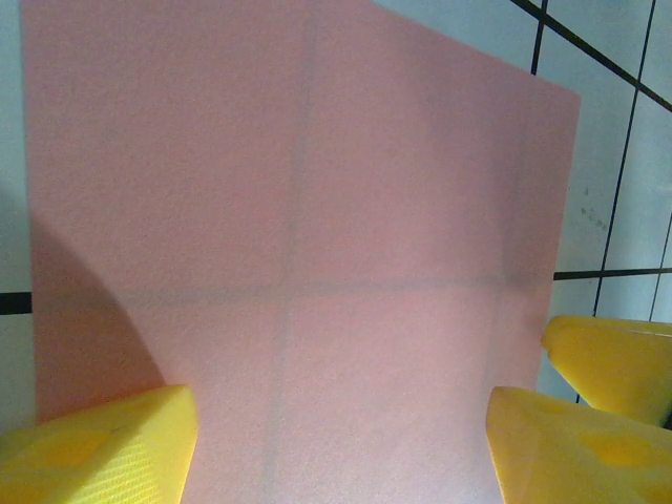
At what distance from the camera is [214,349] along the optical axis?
9.8 cm

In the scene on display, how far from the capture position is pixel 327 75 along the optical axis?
0.339 feet

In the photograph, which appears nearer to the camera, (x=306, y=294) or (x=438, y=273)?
(x=306, y=294)

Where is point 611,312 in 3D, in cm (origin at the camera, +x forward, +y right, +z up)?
(24.5, 16.5, -3.5)

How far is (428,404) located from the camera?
152mm

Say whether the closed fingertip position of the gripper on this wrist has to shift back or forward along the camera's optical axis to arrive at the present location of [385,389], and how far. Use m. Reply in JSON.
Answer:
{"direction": "forward", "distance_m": 0.043}

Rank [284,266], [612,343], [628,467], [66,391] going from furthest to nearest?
[612,343] → [284,266] → [66,391] → [628,467]

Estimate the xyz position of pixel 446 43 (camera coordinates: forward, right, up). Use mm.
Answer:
(126, 35, 65)

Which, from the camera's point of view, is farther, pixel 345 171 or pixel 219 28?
pixel 345 171

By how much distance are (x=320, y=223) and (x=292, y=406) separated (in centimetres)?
5.1

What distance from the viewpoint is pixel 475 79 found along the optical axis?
0.137m

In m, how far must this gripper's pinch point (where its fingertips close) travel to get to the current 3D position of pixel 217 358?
0.031

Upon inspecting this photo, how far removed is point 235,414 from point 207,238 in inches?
1.79

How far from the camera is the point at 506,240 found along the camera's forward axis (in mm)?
164

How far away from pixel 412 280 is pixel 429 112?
53 millimetres

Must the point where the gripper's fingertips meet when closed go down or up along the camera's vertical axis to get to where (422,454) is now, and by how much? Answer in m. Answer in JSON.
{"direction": "down", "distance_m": 0.041}

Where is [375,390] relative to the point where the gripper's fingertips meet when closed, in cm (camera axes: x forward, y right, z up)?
(4.0, 1.2, -0.9)

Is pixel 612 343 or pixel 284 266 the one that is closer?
pixel 284 266

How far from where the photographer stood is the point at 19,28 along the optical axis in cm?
6.8

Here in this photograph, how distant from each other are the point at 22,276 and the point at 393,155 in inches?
3.66

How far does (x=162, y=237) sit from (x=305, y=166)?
38mm

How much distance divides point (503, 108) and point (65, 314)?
147mm

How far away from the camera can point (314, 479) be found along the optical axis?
0.124 meters

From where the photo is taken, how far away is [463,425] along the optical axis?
0.168 m

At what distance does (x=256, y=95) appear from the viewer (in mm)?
94

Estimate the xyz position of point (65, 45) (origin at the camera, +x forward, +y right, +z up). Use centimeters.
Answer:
(7.2, -4.7, 3.6)

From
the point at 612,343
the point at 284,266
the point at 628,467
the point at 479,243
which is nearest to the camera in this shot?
the point at 628,467
